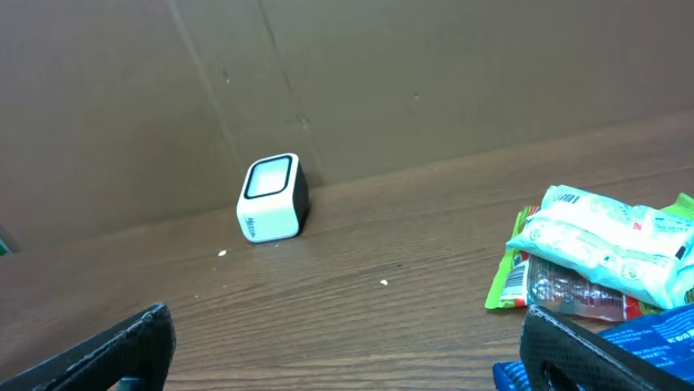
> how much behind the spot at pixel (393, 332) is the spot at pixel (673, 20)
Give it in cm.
I'd say 15.5 centimeters.
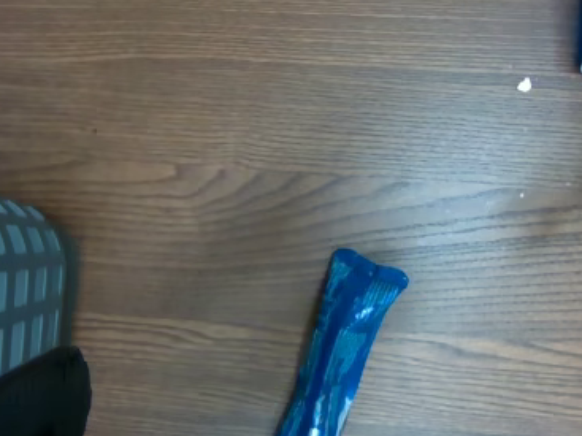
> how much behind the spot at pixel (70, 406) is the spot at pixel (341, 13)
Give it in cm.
I'd say 32.3 centimeters.
